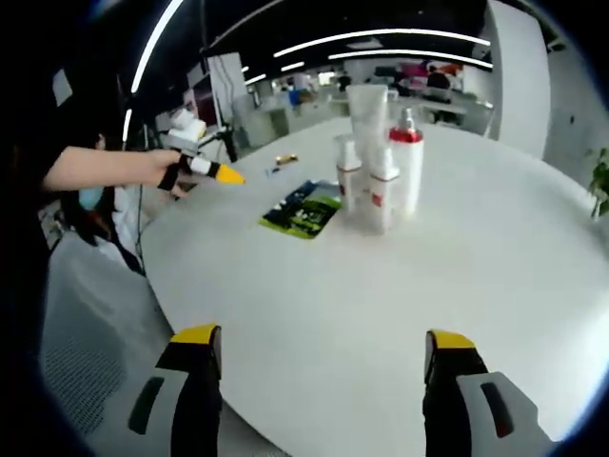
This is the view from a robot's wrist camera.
Prompt: What distance separates pixel (451, 207) from the camera?
Options: 11.1 cm | 27.7 cm | 7.1 cm | 17.5 cm
Response: 27.7 cm

Prompt: What distance separates pixel (388, 217) from the camera?
Options: 24.2 cm | 49.8 cm
Response: 24.2 cm

Prompt: What distance separates pixel (349, 275) from the camera?
Options: 14.0 cm | 21.9 cm
Response: 21.9 cm

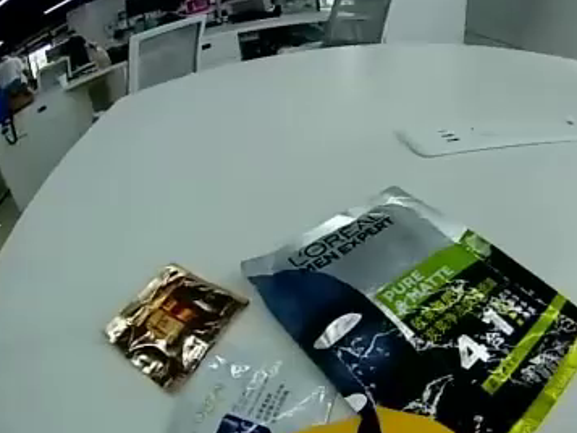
Prompt: What distance separates the large dark sachet at pixel (424, 330) from the camera?
Options: 62.7 cm | 28.8 cm | 6.1 cm | 13.3 cm
Response: 13.3 cm

Prompt: What distance separates the small gold packet at pixel (173, 323) from the camera?
Options: 28.9 cm | 9.4 cm | 50.7 cm | 16.5 cm
Response: 16.5 cm

Prompt: What distance separates pixel (445, 18) from the camera?
Options: 413.6 cm | 223.3 cm | 120.6 cm
Response: 223.3 cm

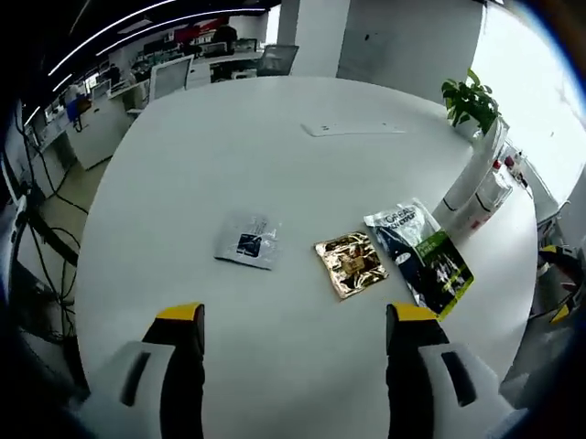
Prompt: What distance separates pixel (417, 80) from the camera?
Options: 19.2 cm | 39.7 cm | 81.8 cm | 168.6 cm
Response: 168.6 cm

Prompt: What distance separates the green-and-black pouch at pixel (423, 256) from the camera?
Options: 19.5 cm | 42.3 cm
Response: 19.5 cm

Prompt: What distance separates the gold sachet at pixel (351, 263) from the camera?
Options: 32.5 cm | 18.8 cm
Response: 18.8 cm

